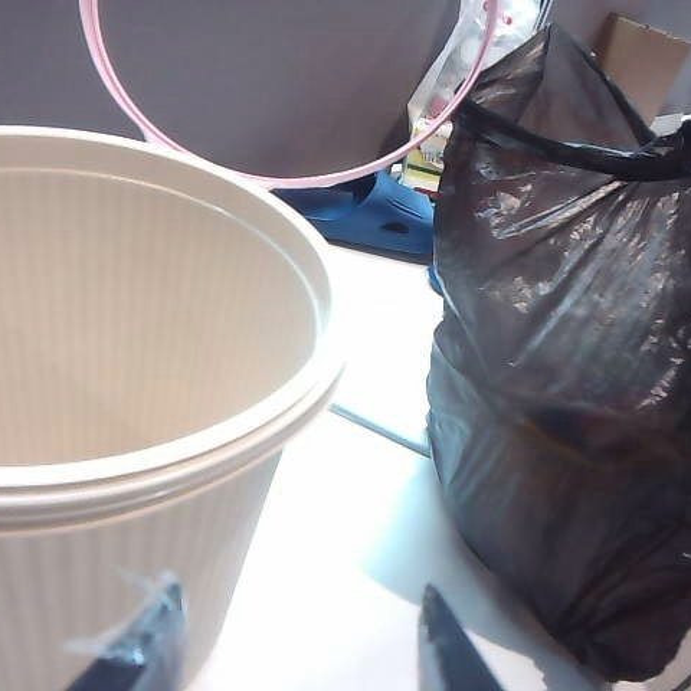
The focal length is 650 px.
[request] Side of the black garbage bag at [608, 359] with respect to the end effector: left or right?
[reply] Right.
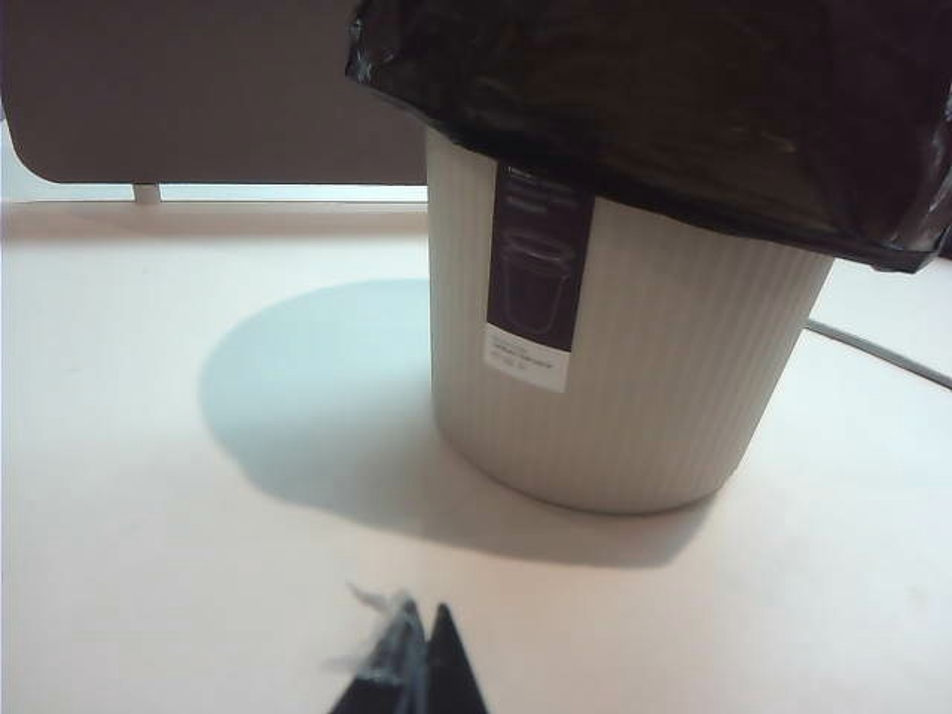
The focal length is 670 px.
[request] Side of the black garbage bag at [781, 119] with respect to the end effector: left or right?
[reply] Right.
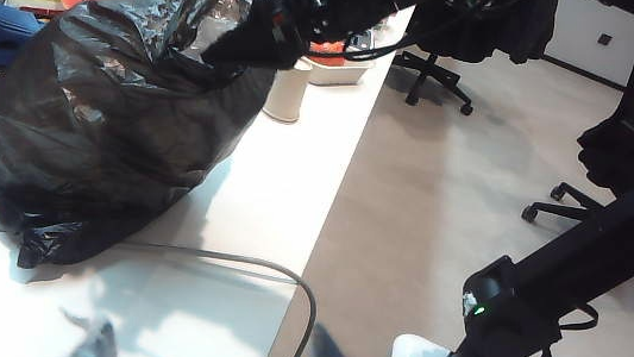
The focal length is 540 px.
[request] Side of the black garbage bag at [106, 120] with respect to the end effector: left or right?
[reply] Left.
